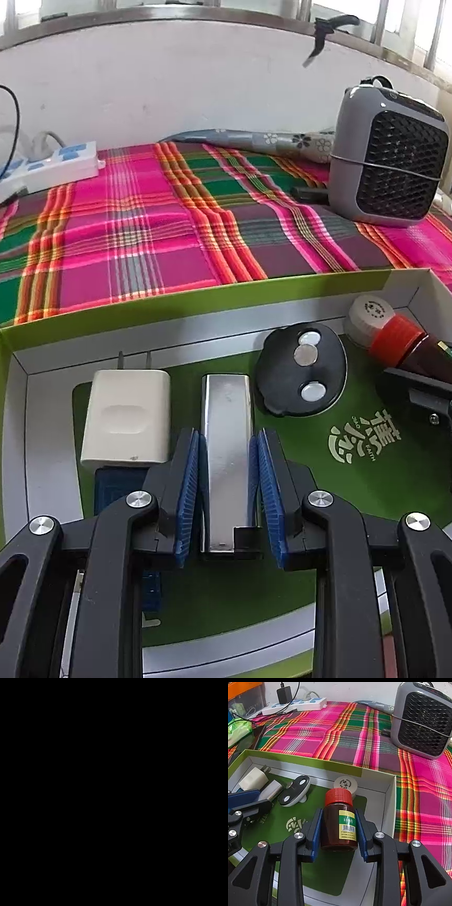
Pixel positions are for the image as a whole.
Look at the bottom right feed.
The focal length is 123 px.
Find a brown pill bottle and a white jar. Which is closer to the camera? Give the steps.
Brown pill bottle: pixel (338, 827), depth ~ 8.8 cm
White jar: pixel (345, 784), depth ~ 13.4 cm
Comparison: 8.8 < 13.4
Closer to the camera: brown pill bottle
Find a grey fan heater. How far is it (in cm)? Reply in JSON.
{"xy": [424, 721], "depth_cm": 14.0}
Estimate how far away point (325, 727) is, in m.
0.249
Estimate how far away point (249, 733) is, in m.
0.260
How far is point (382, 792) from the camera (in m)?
0.146
